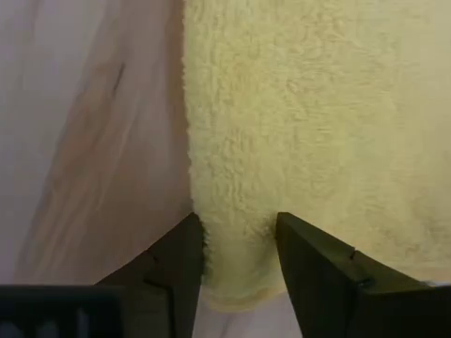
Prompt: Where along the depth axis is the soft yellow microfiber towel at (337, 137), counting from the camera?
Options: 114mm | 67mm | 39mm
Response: 114mm

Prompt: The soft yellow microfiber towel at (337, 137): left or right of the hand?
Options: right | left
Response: right

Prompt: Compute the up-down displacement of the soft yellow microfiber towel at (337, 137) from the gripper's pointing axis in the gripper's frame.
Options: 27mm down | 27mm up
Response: 27mm up

